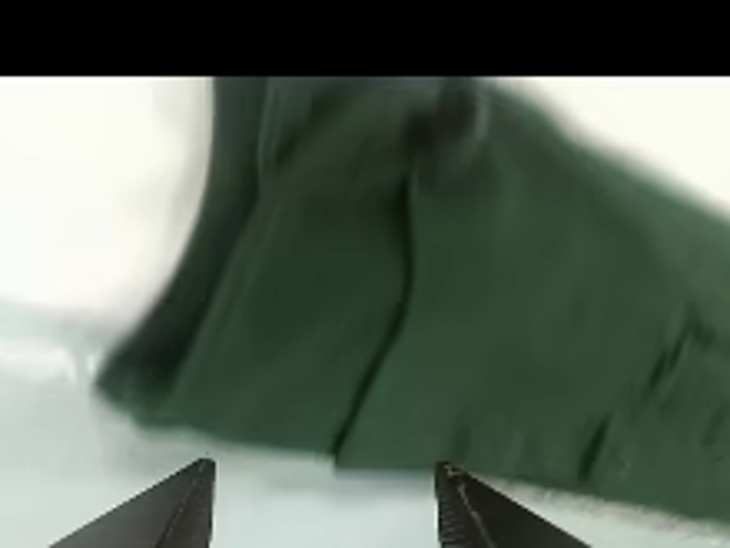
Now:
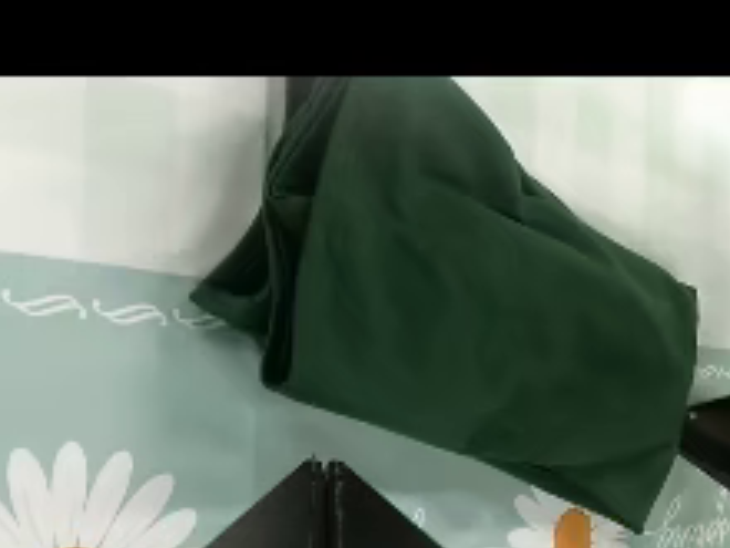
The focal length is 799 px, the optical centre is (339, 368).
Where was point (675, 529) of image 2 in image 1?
out of view
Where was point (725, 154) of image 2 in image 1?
out of view
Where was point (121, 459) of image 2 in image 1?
out of view
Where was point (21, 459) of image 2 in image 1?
out of view
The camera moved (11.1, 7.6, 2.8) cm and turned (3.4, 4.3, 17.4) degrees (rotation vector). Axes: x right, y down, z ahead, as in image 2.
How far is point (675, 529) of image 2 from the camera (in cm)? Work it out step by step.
Same point in image 1: out of view, so can't triangulate
Depth ≈ 55.3 cm
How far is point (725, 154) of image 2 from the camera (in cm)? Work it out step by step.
Same point in image 1: out of view, so can't triangulate
Depth ≈ 61.9 cm
